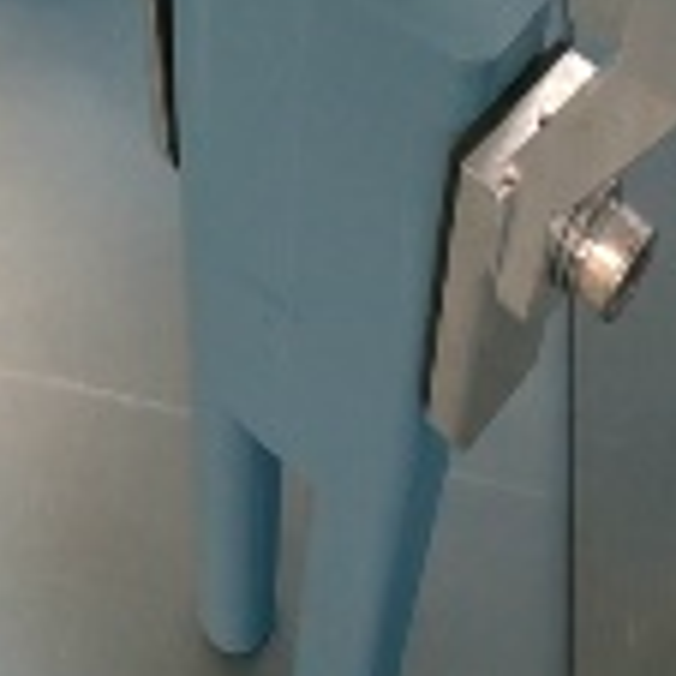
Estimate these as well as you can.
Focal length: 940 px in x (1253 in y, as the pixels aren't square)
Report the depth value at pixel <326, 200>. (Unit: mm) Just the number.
136

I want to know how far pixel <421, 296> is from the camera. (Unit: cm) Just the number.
13.2

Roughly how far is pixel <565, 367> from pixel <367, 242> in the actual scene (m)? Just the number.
0.165

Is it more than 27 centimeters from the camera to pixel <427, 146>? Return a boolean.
false

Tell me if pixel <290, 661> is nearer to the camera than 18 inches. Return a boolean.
true

